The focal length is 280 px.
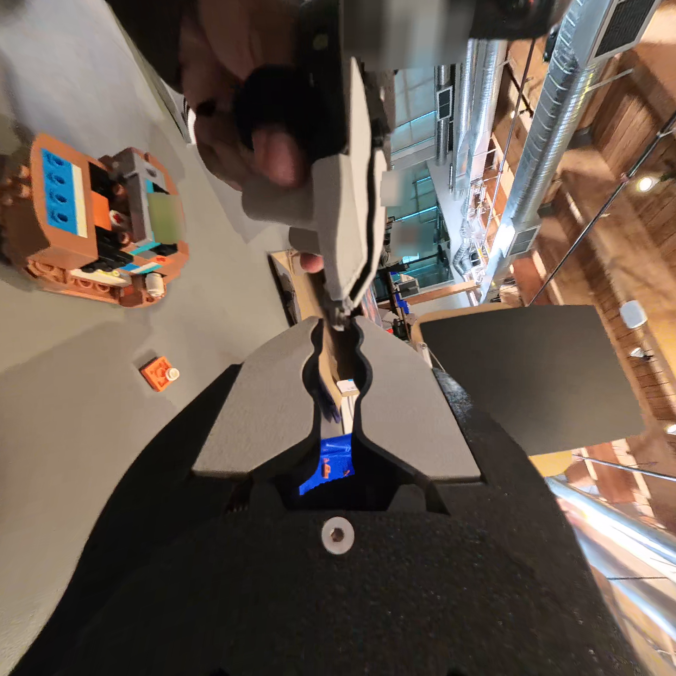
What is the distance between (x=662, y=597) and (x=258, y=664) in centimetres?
492.1

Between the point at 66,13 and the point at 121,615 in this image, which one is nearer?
the point at 121,615

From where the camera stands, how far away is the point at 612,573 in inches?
128.74

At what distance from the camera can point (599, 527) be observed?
3.675 metres

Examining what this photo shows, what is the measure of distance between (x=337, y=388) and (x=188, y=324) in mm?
310

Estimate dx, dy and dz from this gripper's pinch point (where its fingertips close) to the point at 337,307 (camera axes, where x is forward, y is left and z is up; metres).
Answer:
(-0.012, 0.000, 0.006)

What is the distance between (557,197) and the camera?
13.892 feet

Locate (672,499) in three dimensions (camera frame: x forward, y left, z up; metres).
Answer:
(3.162, -3.732, -1.804)

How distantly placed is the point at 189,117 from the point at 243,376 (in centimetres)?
27.8

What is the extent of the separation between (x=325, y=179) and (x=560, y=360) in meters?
0.672

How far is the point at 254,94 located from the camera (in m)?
0.114

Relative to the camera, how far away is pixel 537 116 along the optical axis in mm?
2787

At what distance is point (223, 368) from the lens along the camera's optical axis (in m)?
0.231

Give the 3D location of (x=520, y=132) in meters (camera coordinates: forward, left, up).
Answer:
(4.421, -2.851, 3.203)

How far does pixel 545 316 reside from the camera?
0.614 meters

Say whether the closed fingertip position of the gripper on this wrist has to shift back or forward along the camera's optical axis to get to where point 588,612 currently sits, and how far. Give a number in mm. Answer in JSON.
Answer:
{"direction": "back", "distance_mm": 99}

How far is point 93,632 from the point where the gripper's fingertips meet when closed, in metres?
0.121

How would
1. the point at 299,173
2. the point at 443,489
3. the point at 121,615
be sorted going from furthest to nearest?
1. the point at 299,173
2. the point at 443,489
3. the point at 121,615

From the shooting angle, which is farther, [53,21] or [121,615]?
[53,21]

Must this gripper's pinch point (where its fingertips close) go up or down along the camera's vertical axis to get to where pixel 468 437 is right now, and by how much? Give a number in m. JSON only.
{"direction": "down", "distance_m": 0.034}

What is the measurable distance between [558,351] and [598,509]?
180.90 inches

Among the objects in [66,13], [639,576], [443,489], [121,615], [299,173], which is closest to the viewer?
[121,615]

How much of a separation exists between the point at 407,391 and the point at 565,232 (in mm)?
5566

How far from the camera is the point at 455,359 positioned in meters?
0.578

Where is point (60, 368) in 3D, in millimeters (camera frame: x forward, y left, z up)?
(129, 126, -14)

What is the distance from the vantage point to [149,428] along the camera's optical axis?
16.1 centimetres

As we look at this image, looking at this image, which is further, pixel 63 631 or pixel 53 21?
pixel 53 21
